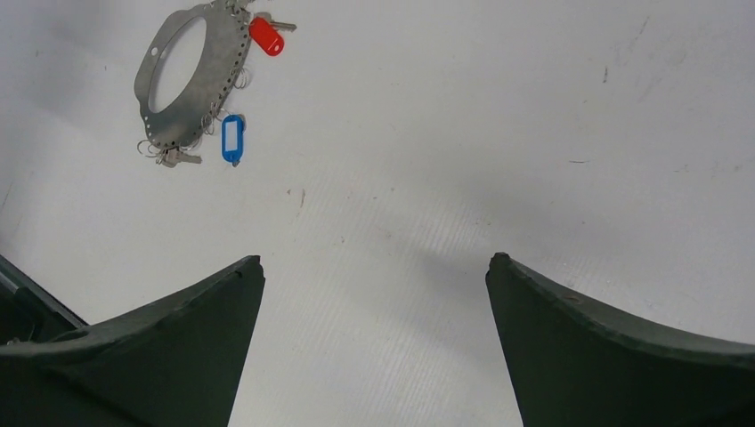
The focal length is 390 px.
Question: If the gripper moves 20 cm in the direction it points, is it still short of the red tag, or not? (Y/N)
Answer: Y

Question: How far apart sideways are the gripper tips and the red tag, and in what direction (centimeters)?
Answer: Left: 11.5 cm

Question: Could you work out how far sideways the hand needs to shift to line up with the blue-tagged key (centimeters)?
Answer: Left: 14.6 cm

